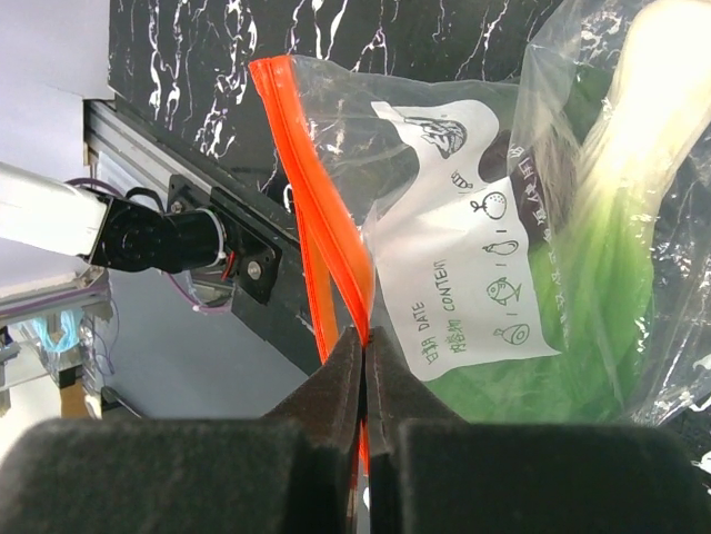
> Estimate the real-world distance between the spot at <509, 77> and the spot at <22, 172>. In cm, please. Digits only.
36.8
> Tell me the distance from the viewpoint to the spot at <253, 116>. In cm, please. Digits only.
47.3
> I'd like the distance from the camera to the spot at <22, 172>. In cm, please. Digits only.
38.0
> Depth reading at the spot at <10, 249>? In cm, please. Digits only.
69.6
> Which is nearest the camera out of the spot at <509, 77> and the spot at <184, 306>?
spot at <509, 77>
> From where this photo was taken, how far away is the spot at <196, 207>? In cm, please. Digits only.
56.5
